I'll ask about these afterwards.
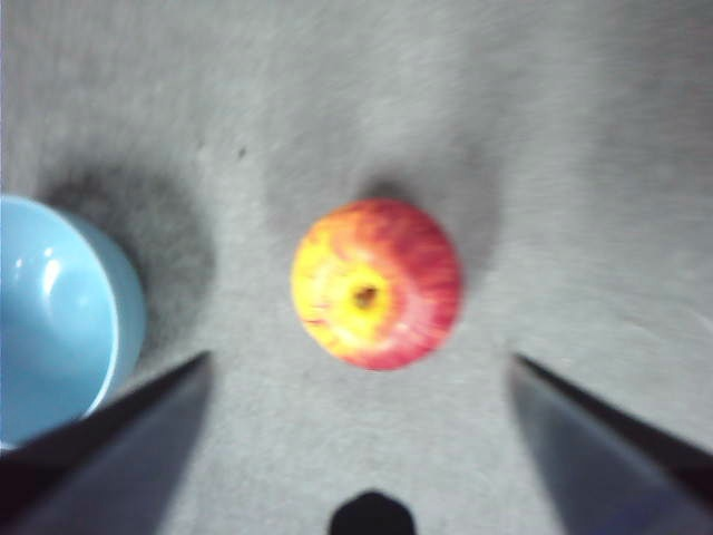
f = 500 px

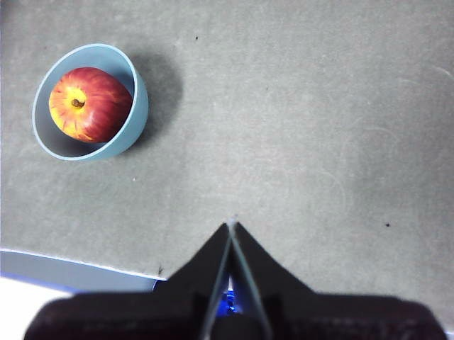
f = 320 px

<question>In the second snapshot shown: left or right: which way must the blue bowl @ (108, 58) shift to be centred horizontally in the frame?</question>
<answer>right</answer>
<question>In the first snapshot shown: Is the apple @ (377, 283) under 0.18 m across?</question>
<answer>yes</answer>
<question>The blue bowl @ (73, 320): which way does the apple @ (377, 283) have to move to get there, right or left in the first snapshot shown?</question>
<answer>left</answer>
